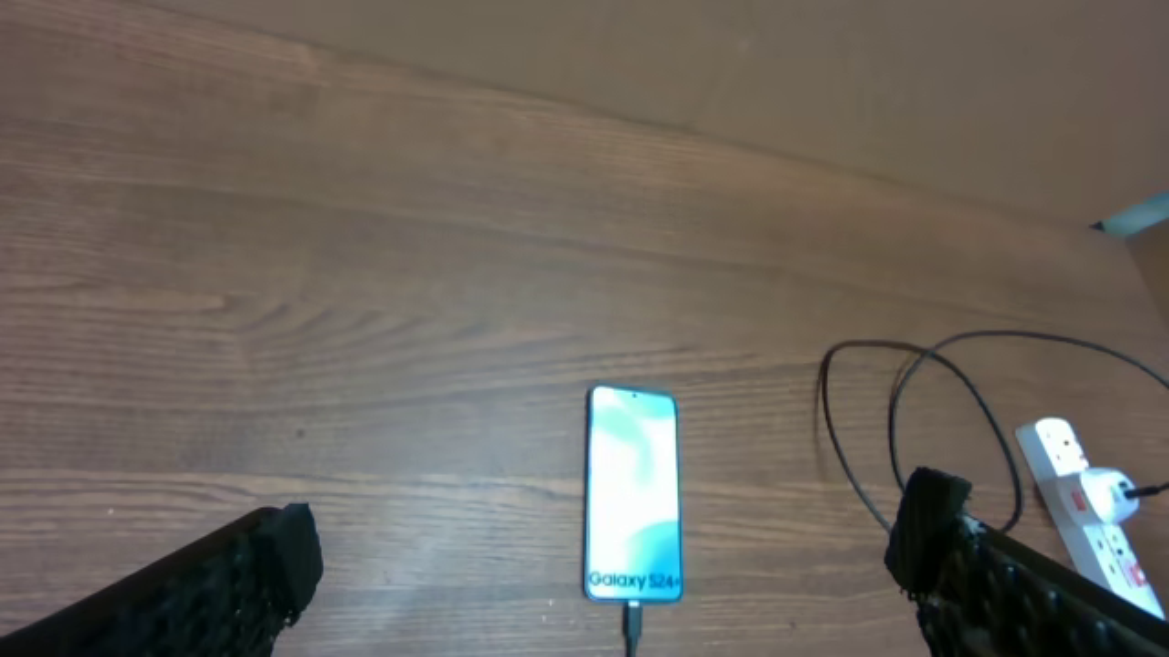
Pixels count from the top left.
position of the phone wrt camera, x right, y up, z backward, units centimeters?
(3.4, -12.4, -44.5)
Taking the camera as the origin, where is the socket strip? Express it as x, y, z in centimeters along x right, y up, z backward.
(50.2, -22.5, -56.8)
